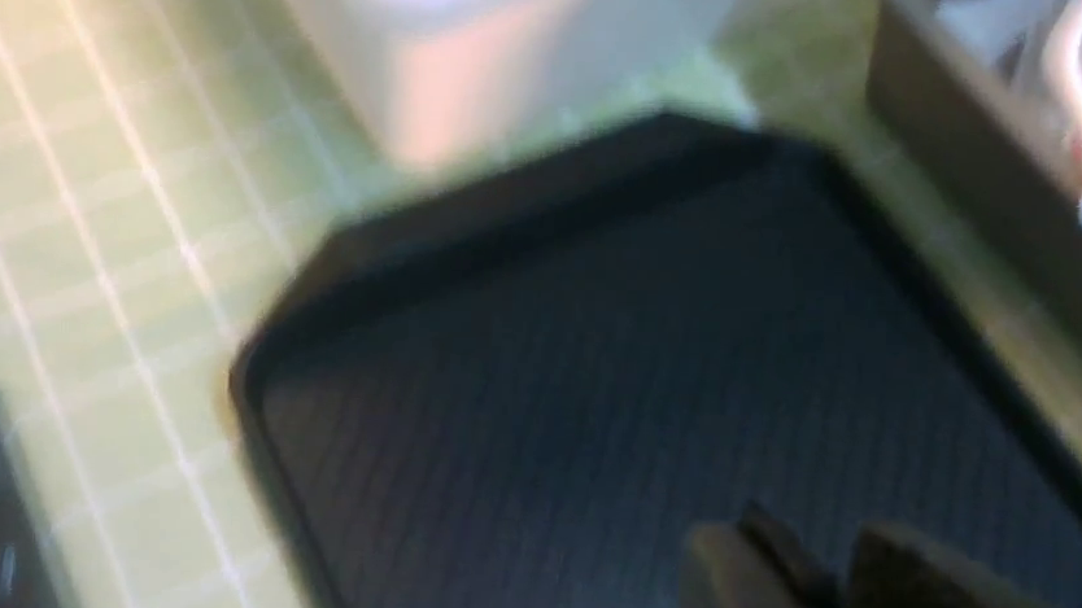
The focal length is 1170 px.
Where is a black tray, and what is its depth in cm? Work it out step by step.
Location: (553, 370)
Edge pixels: (270, 496), (1005, 372)
Size in pixels = sqrt((1005 - 270)^2 + (496 - 372)^2) = 745 px
Actual size: about 30.8 cm
Depth = focal length * actual size / size in pixels = 1170 * 30.8 / 745 = 48.4 cm
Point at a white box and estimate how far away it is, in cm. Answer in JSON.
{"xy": [478, 35], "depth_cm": 47.5}
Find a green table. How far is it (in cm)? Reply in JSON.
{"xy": [60, 189], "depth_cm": 55.0}
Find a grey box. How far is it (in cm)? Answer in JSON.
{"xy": [969, 123], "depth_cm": 49.8}
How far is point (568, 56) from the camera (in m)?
0.53
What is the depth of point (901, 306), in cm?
51.8
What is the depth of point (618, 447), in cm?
48.6
